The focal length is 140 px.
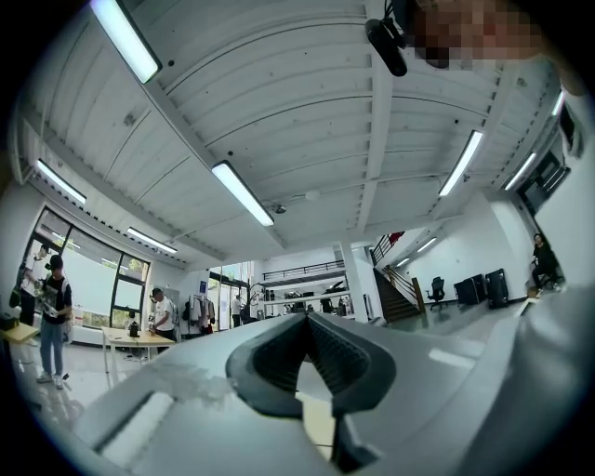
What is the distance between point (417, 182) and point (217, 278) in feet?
18.751

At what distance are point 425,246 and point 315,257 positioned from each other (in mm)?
3661

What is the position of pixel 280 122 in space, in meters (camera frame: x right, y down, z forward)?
(-0.167, -1.033, 1.000)

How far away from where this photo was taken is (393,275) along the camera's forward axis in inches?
184.13

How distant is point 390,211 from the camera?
235.6cm

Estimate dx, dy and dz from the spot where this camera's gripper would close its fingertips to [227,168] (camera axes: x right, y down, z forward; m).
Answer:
(-0.610, -0.658, 0.912)

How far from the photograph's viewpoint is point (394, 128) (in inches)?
41.30

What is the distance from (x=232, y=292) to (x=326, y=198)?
15.223ft

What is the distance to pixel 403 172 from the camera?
1.562 meters

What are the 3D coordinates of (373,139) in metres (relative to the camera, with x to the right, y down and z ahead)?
(0.723, -0.994, 1.109)

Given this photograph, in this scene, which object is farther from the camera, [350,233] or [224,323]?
[224,323]

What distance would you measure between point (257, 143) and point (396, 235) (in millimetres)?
5056

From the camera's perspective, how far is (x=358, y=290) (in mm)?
2327

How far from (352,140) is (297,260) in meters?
4.260

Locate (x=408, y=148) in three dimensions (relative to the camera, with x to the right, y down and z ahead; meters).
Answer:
(1.294, -1.102, 1.235)

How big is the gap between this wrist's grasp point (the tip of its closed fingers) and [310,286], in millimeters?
2556

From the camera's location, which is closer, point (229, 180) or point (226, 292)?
point (229, 180)

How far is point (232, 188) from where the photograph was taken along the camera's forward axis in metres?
1.214

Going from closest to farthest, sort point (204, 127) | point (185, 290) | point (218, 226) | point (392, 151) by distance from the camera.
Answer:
point (204, 127), point (392, 151), point (218, 226), point (185, 290)

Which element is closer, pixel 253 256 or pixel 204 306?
pixel 253 256

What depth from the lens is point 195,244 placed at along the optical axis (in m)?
2.491

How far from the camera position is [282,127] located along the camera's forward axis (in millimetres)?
1047

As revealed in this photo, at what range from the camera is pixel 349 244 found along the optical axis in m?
2.665

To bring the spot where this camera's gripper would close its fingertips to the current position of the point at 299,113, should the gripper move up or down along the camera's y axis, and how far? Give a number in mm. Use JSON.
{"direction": "up", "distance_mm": 1135}

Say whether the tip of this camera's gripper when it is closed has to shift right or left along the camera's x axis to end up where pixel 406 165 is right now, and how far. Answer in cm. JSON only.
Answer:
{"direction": "right", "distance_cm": 140.3}

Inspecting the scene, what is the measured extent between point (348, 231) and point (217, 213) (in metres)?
2.389

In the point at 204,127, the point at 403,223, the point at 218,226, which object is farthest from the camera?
the point at 403,223
